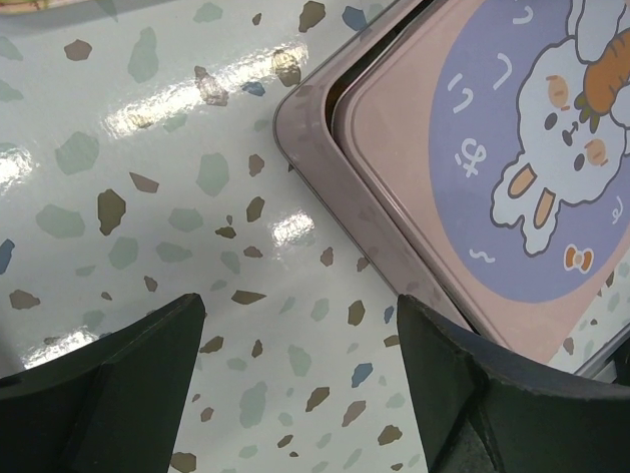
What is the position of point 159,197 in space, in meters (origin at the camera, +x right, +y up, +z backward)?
(-0.073, 0.018, -0.185)

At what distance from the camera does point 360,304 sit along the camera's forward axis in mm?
239

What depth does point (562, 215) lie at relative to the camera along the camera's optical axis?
8.01 inches

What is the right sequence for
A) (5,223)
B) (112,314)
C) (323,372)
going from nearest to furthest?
(5,223) < (112,314) < (323,372)

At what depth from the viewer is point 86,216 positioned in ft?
0.570

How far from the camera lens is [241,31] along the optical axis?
0.188m

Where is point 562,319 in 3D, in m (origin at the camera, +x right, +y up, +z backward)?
(0.137, -0.046, -0.212)

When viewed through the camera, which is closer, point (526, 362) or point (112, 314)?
point (526, 362)

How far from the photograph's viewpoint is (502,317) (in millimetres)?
193

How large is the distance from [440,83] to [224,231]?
122 millimetres

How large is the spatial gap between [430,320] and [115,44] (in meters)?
0.170

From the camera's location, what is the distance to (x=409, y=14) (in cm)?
16.4

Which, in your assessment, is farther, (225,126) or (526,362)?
(225,126)

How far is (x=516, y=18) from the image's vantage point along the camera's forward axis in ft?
0.577

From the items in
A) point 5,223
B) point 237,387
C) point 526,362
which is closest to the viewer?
point 526,362

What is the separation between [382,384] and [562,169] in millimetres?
166

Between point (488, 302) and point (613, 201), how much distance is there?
104 millimetres

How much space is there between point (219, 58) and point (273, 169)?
5.8cm

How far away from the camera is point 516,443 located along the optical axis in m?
0.061

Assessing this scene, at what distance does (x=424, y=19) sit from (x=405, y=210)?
3.12 inches

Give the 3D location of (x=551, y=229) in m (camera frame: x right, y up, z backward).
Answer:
(0.124, 0.003, -0.201)

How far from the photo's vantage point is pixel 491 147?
7.07 inches

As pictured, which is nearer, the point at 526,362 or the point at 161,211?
the point at 526,362
